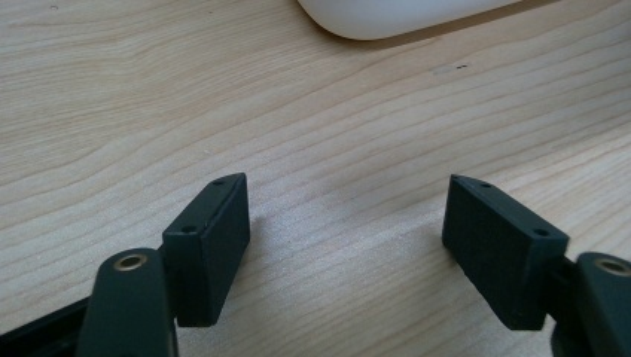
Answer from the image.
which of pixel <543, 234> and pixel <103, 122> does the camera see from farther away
Pixel <103, 122>
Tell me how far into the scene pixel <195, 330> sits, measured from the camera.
9.5 centimetres
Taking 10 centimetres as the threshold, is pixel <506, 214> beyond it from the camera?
No
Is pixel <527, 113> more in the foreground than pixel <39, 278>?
No
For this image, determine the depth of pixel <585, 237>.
10.7 centimetres
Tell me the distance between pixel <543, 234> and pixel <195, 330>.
9.2 centimetres
